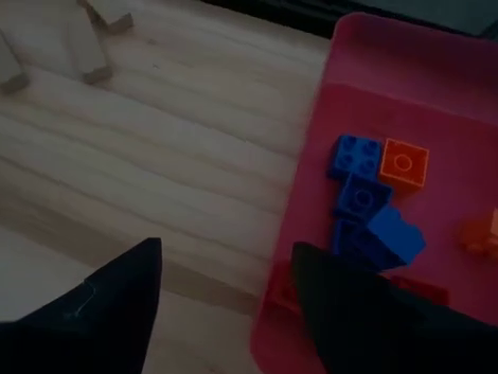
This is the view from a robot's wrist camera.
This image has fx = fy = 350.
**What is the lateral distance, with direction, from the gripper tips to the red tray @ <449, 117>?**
20.6 cm right

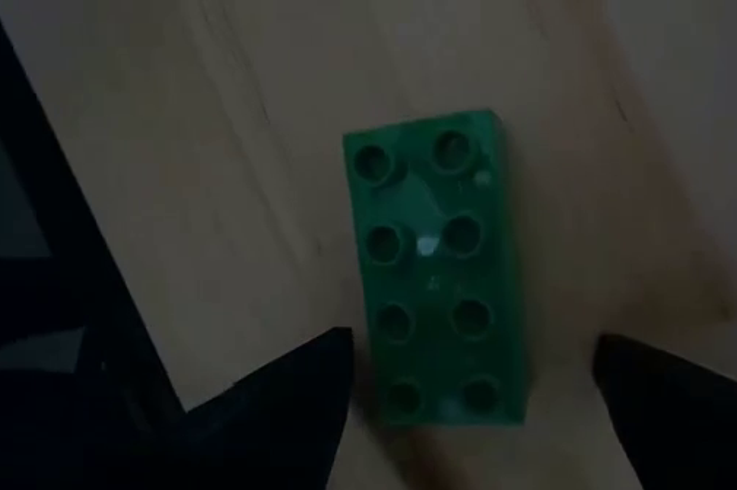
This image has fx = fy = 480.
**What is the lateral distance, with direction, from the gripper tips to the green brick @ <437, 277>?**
1.1 cm left

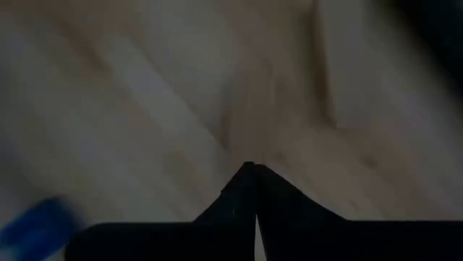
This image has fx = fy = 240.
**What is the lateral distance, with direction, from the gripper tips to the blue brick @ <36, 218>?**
13.7 cm left

